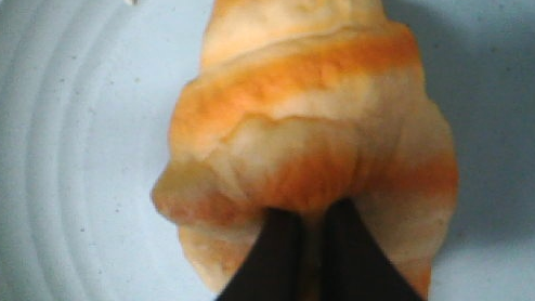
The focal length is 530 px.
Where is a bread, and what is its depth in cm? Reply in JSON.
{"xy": [308, 110], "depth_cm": 11.9}
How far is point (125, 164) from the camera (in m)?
0.159
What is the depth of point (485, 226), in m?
0.157
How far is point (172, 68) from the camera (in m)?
0.155
